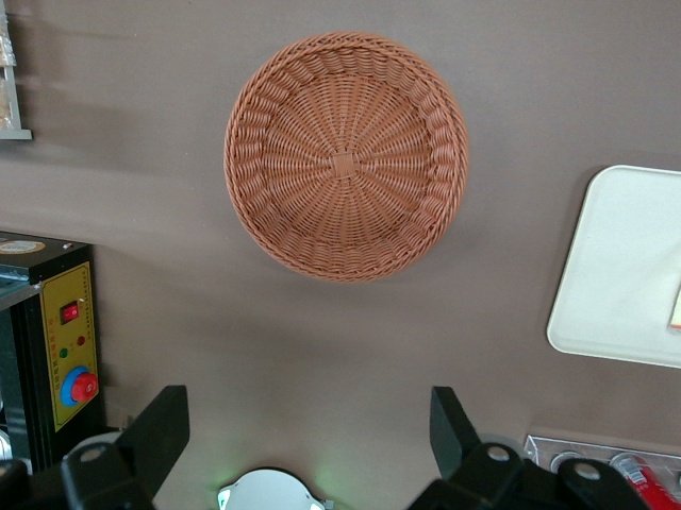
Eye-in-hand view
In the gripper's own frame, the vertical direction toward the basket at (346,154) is up.
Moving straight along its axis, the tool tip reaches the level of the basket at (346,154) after 393 mm.
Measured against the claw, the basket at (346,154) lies right.
